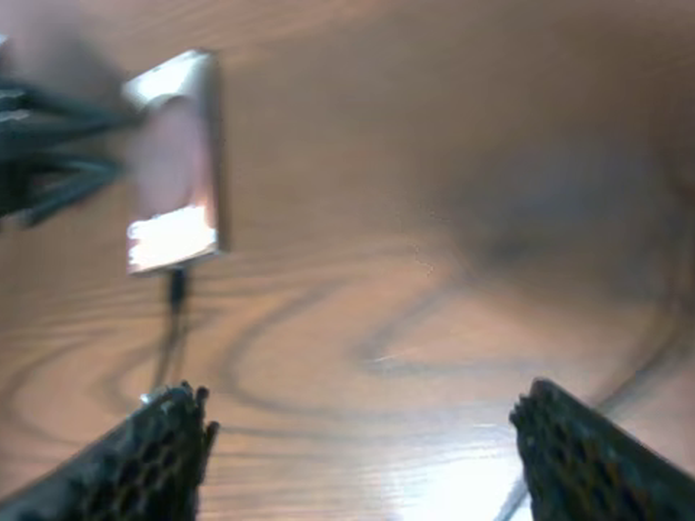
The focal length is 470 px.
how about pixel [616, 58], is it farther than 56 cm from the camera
No.
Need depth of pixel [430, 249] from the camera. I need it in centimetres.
Approximately 26.0 cm.
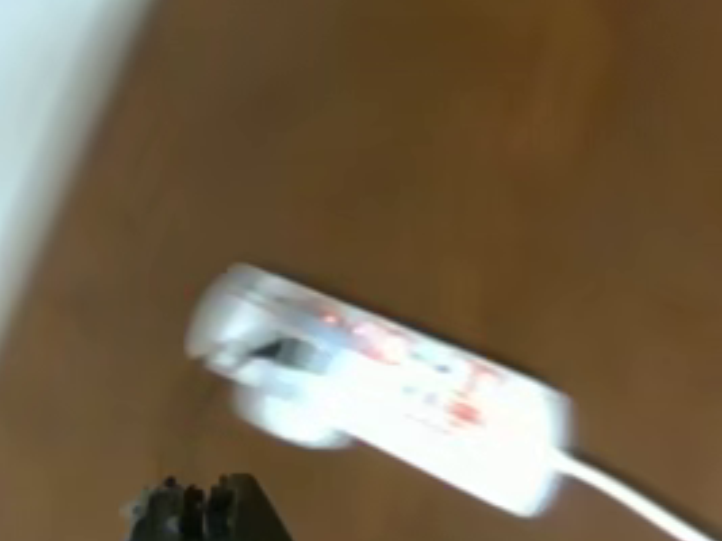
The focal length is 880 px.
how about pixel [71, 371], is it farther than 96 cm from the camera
No.
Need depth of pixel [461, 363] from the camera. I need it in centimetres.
Approximately 50.6 cm.
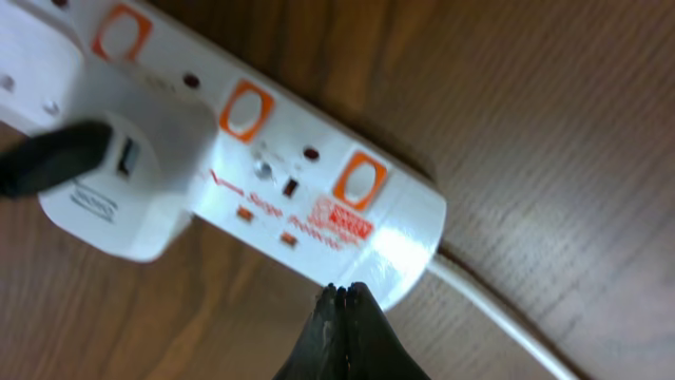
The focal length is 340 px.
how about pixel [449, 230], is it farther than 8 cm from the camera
Yes.
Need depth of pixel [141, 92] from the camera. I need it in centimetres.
Approximately 10.8 cm.
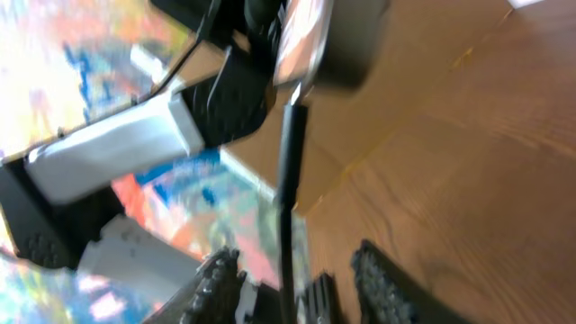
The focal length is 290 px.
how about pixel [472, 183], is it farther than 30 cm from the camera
Yes.
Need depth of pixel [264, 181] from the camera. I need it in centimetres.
Approximately 91.6 cm.
